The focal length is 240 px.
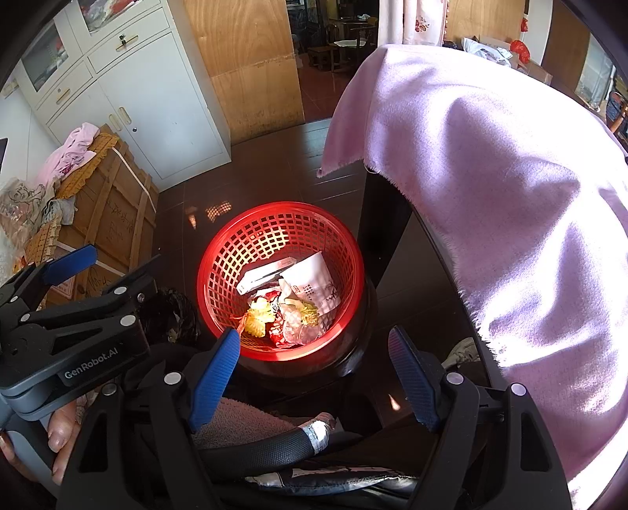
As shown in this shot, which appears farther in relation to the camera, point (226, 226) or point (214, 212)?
point (214, 212)

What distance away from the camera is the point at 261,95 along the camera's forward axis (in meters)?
1.216

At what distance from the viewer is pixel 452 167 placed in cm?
12.6

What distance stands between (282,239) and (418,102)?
0.944 feet

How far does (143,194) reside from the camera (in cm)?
97.3

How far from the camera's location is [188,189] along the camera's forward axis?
1165 mm

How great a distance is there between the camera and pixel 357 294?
10.47 inches

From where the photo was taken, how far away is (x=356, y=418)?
1.107 feet

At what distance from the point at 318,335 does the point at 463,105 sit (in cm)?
33.5

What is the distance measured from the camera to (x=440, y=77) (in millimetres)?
130

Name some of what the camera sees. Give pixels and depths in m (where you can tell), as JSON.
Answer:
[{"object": "flat white packet", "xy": [267, 275], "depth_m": 0.372}, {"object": "red mesh basket", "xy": [236, 255]}, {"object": "pink cloth", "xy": [510, 177], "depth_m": 0.094}, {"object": "white paper cup", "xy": [314, 281], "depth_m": 0.341}]

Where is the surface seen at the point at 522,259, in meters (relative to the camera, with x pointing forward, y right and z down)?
(0.086, 0.101, -0.004)

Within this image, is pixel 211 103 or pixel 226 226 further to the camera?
pixel 211 103

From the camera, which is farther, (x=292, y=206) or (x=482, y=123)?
(x=292, y=206)

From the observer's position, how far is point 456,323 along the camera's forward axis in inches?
30.43

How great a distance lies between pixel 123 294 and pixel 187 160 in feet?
4.356

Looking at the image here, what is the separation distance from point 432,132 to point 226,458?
0.299 m

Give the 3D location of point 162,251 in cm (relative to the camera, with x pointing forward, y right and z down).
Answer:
(99.9, -73.6, -7.7)
